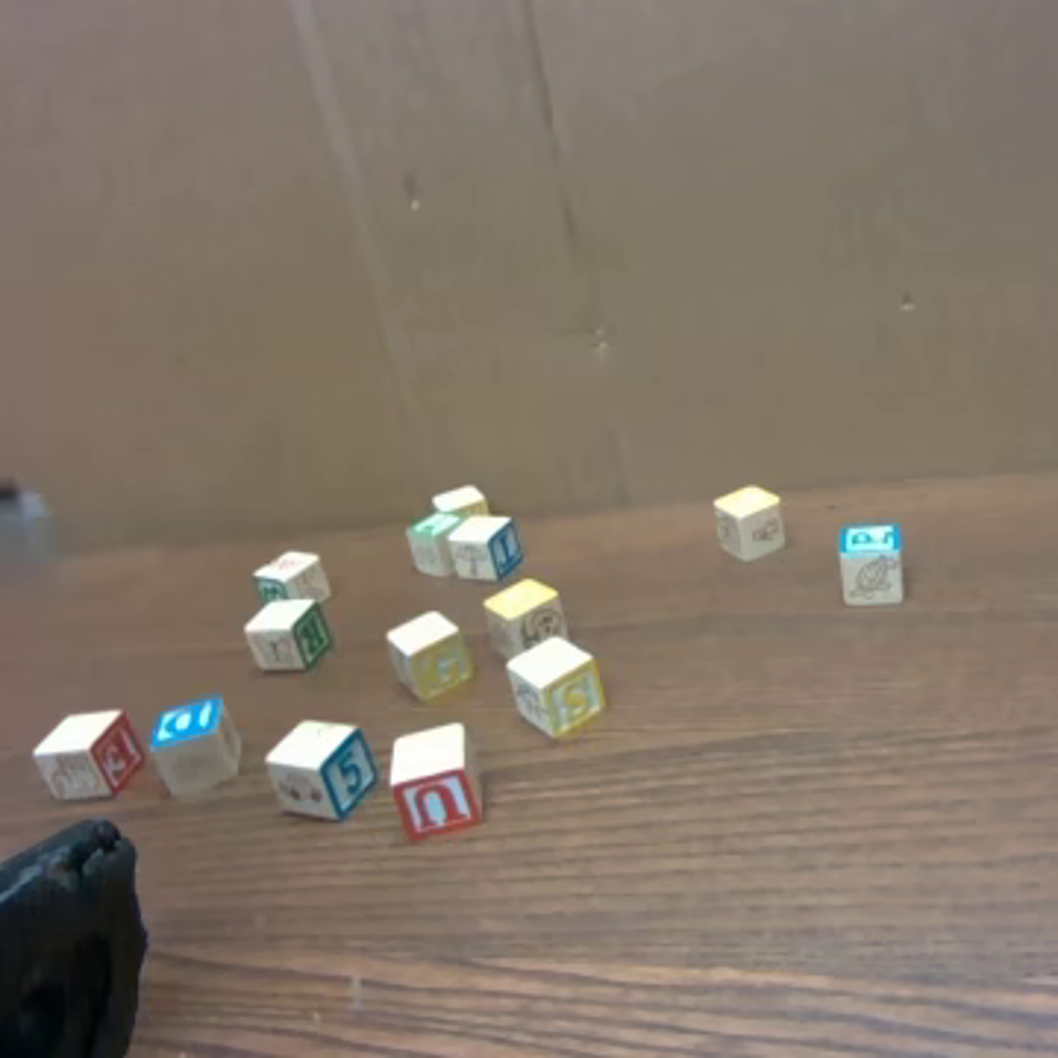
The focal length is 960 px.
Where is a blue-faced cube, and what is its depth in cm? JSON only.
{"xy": [871, 542], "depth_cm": 47.9}
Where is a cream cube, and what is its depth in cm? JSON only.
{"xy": [747, 512], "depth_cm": 54.1}
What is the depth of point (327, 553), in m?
0.674
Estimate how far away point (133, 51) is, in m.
0.592
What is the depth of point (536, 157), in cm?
57.0
